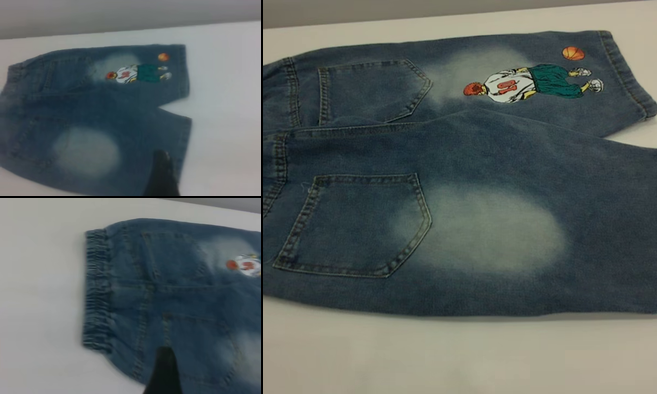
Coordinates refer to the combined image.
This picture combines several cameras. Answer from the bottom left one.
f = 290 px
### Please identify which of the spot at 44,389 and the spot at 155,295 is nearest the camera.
spot at 44,389

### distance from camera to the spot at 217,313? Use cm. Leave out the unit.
46.3

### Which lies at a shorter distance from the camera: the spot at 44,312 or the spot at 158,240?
spot at 44,312

